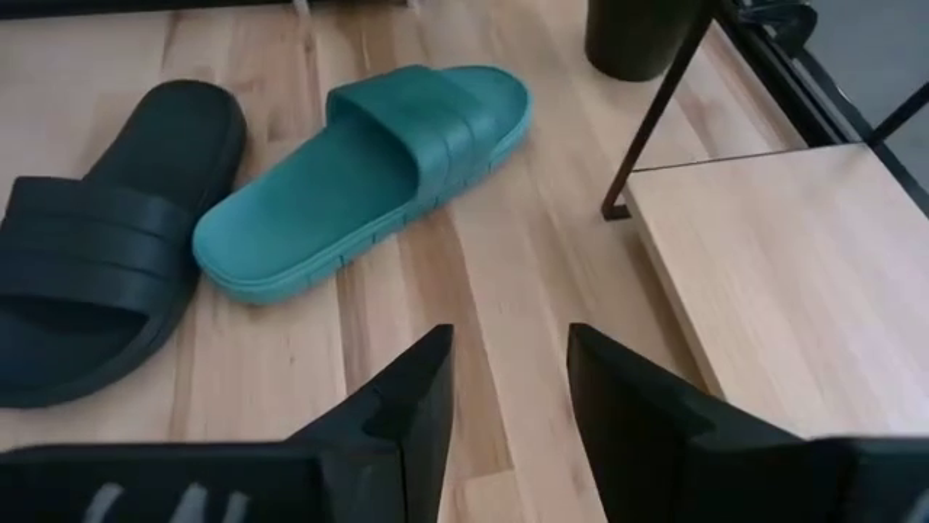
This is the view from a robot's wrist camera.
**Question:** After swapping the black slide at 102,233 with the teal slide at 363,175, is the teal slide at 363,175 on the left or right side of the black slide at 102,233, as seen by the camera?
**Answer:** left

**Question:** Which side of the black slide at 102,233, left or right from the camera's view, is farther from the teal slide at 363,175 for a hand to reach in?
**Answer:** left

